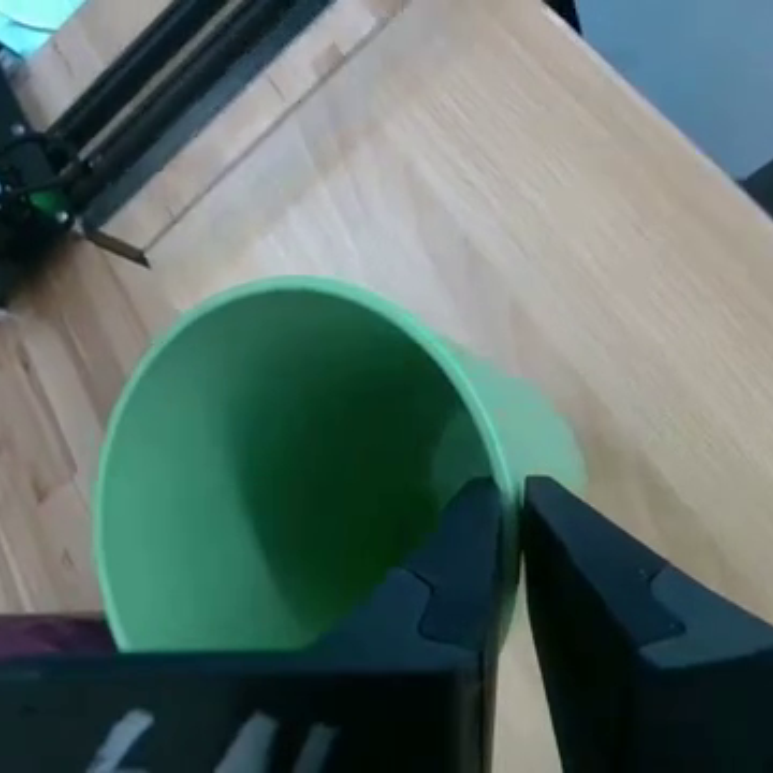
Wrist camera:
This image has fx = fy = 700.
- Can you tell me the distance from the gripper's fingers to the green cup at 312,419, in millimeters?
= 66
